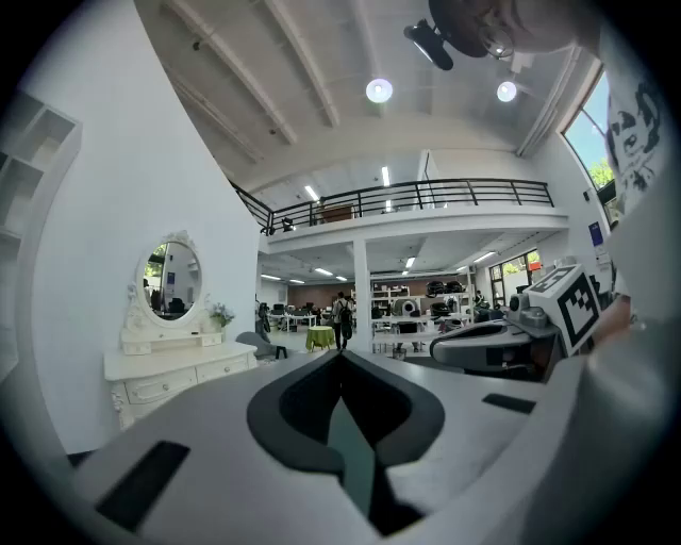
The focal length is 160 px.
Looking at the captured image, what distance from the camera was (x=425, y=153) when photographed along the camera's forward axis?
387.5cm

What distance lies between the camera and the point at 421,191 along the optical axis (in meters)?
3.242

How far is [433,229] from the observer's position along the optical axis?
9.241 feet

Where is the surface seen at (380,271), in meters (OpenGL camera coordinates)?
(1.518, 0.016, -5.845)

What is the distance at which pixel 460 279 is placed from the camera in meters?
3.312

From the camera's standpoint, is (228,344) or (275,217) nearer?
(228,344)

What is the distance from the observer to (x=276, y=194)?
554.3 centimetres

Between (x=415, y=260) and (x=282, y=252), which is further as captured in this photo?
(x=415, y=260)

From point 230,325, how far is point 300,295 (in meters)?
5.540

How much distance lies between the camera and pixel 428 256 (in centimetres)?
442.4

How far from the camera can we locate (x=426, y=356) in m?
2.811

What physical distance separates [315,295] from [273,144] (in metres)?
5.813

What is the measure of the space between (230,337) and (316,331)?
258.6 cm

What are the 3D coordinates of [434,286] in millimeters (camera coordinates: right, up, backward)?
(1824, -278, -2814)

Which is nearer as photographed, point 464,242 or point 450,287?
point 450,287

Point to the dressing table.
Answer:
[176,367]

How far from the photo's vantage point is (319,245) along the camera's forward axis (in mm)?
3595

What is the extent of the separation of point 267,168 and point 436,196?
5169 mm
